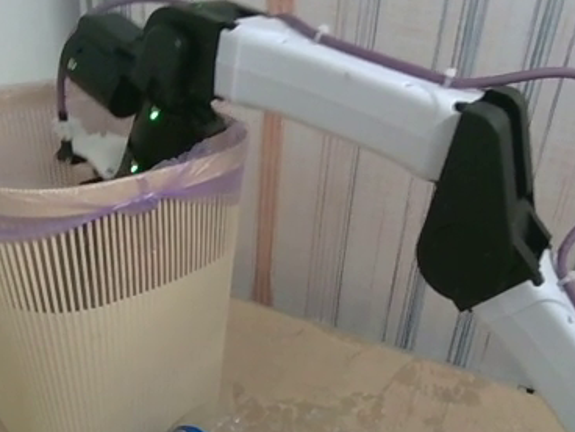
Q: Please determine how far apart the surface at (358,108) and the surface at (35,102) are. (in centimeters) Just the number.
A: 35.7
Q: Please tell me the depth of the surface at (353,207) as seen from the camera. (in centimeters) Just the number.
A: 79.6
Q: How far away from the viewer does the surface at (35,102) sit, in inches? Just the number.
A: 24.1
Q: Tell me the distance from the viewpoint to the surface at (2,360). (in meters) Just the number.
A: 0.494
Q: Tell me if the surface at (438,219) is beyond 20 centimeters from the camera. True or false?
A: true
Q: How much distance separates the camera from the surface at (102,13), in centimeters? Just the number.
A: 51.8
